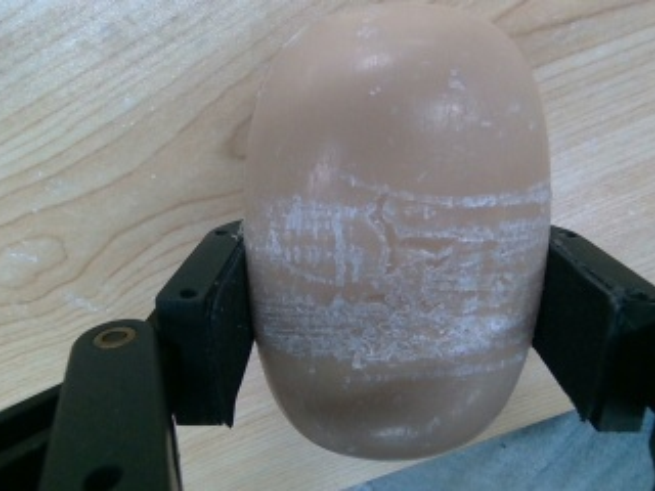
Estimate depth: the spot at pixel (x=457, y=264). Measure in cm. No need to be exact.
It's 8cm away.
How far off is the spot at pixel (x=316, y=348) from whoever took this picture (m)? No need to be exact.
Approximately 0.08m.
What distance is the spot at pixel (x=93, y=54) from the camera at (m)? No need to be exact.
0.10m.
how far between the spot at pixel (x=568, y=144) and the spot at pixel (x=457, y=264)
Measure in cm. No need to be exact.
That's roughly 6cm.
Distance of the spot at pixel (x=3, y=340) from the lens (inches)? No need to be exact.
I'd estimate 5in.
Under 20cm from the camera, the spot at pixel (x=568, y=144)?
Yes.
